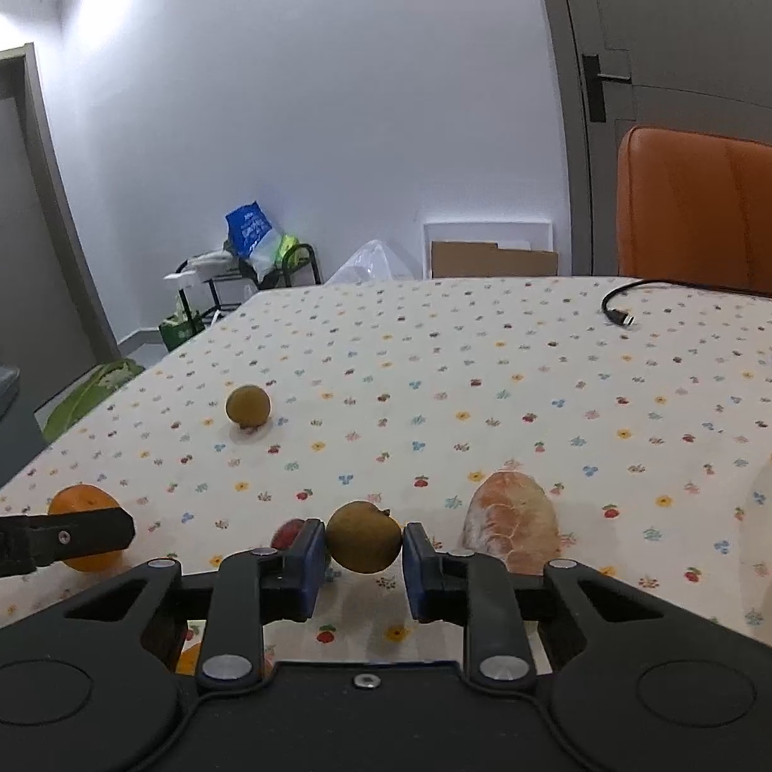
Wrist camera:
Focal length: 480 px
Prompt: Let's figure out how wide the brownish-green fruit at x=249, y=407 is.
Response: About 2.8 centimetres across.

